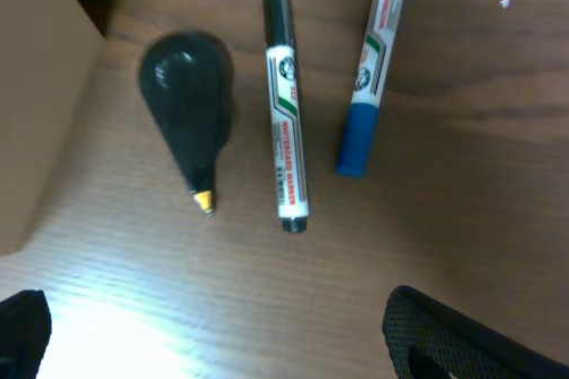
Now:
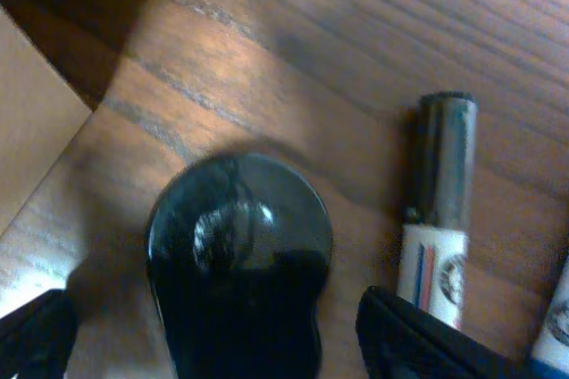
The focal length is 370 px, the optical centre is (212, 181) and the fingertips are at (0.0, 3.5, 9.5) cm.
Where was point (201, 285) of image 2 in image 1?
[165, 93]
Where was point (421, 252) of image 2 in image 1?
[270, 60]
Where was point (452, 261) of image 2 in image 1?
[284, 60]
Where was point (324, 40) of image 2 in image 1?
out of view
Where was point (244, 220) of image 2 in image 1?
[177, 61]
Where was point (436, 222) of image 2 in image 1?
[274, 45]
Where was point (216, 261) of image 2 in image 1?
[169, 82]
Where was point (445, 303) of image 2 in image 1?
[283, 80]
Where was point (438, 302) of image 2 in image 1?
[280, 80]
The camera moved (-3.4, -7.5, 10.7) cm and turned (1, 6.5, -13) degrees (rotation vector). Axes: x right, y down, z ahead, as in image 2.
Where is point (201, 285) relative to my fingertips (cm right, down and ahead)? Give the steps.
In image 1: (165, 93)
Lens distortion: small
Corrected for the turn = (165, 93) rotated by (-1, -6.5, 13) degrees = (143, 85)
Shift in y = 85 - 285 = -200 px
Pixels from centre = 85 - 181 = -96 px
Depth = (focal length * move down - pixels from centre * move ahead) / shift = (370 * (-7.5) - (-96) * 10.7) / (-200) = (-2775 - (-1027.2)) / (-200) = -1747.8 / (-200) = 8.7 cm
Right of the camera = (x - centre x) * depth / focal length = (201 - 212) * 8.7 / 370 = -0.3 cm
Down from the camera = (y - centre y) * depth / focal length = (285 - 181) * 8.7 / 370 = 2.4 cm
Offset = (right, down, depth) - fingertips = (-0.3, 2.4, 8.7) - (0.0, 3.5, 9.5) = (-0.3, -1.1, -0.8) cm
Between the fingers? maybe
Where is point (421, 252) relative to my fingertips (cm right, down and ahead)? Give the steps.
In image 1: (270, 60)
Lens distortion: small
Corrected for the turn = (270, 60) rotated by (-1, -6.5, 13) degrees = (252, 80)
Shift in y = 80 - 252 = -172 px
Pixels from centre = 80 - 181 = -101 px
Depth = (focal length * move down - pixels from centre * move ahead) / shift = (370 * (-7.5) - (-101) * 10.7) / (-172) = (-2775 - (-1080.7)) / (-172) = -1694.3 / (-172) = 9.9 cm
Right of the camera = (x - centre x) * depth / focal length = (421 - 212) * 9.9 / 370 = 5.6 cm
Down from the camera = (y - centre y) * depth / focal length = (252 - 181) * 9.9 / 370 = 1.9 cm
Offset = (right, down, depth) - fingertips = (5.6, 1.9, 9.9) - (0.0, 3.5, 9.5) = (5.6, -1.6, 0.4) cm
Between the fingers? no
